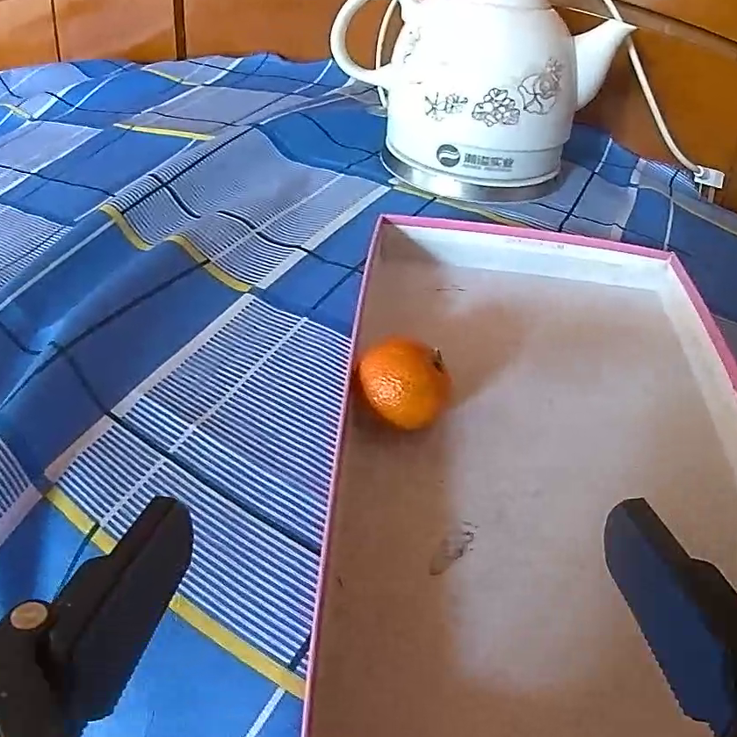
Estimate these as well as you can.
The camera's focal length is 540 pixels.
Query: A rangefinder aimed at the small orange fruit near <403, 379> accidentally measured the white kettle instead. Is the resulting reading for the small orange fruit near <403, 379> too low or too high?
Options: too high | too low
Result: too high
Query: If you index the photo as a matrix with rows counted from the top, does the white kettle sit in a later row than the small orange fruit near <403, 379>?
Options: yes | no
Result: no
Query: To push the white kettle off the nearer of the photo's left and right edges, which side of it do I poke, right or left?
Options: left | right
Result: left
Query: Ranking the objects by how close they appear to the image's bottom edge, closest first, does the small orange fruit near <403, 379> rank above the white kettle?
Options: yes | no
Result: yes
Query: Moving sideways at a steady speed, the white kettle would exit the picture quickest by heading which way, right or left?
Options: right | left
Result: right
